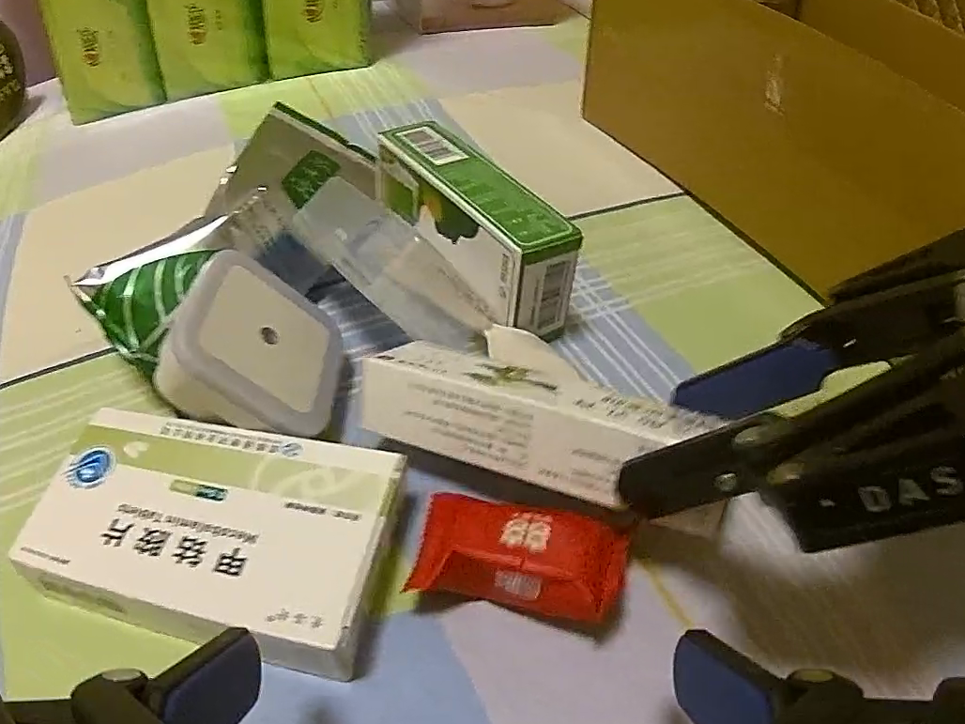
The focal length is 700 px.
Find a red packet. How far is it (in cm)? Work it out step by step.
Location: (520, 560)
Endpoints: (422, 537), (626, 580)
Apparent size = √((626 - 422)² + (580 - 537)²) = 208 px
True size ≈ 6.3 cm
Distance from the camera = focal length × true size / apparent size = 700 × 6.3 / 208 = 21.2 cm
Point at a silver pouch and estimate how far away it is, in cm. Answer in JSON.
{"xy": [294, 170], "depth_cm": 29.8}
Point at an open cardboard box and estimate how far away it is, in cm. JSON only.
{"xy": [810, 104], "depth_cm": 26.6}
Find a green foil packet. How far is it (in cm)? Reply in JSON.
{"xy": [136, 302], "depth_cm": 24.5}
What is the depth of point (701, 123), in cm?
33.9
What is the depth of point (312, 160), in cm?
31.7
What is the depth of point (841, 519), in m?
0.129
